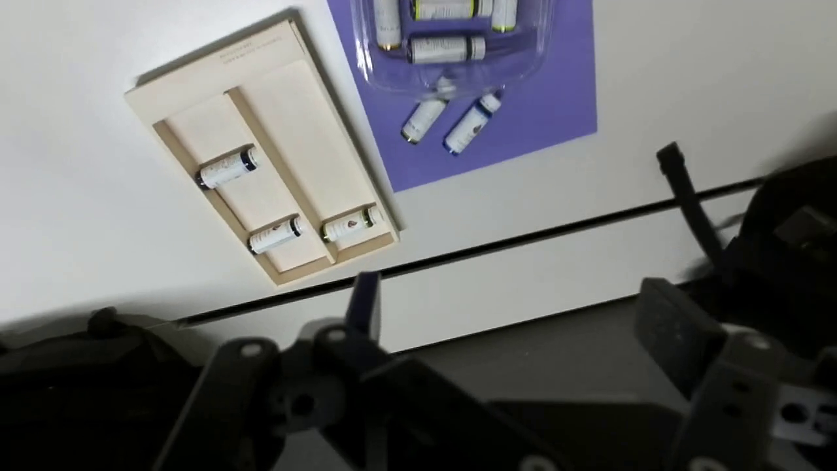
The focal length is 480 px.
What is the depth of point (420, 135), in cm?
52.8
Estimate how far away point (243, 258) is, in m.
0.621
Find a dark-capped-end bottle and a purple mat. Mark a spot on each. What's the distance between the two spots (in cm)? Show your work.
Dark-capped-end bottle: pixel (225, 169), depth ≈ 52.6 cm
Purple mat: pixel (556, 111), depth ≈ 55.2 cm
Offset in the image plane ≈ 37.6 cm
Depth offset = 55.2 − 52.6 = 2.6 cm
Total distance = √(offset in the image plane² + depth offset²) = √(37.6² + 2.6²) = 37.7 cm
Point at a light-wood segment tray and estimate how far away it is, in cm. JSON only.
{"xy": [190, 88], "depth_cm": 47.0}
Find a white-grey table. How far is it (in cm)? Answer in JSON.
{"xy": [72, 171], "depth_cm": 52.5}
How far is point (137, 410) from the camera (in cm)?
61.3
